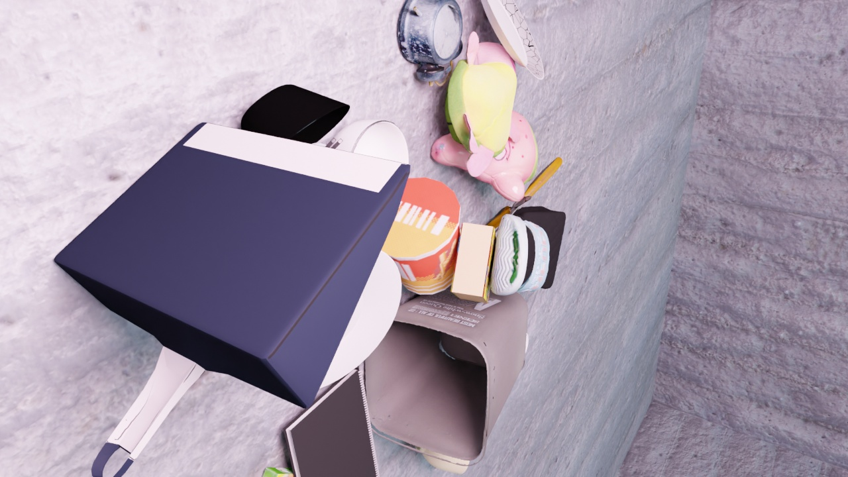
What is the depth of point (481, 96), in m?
0.806
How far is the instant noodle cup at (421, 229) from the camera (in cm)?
81.4
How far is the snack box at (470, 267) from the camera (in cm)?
81.3
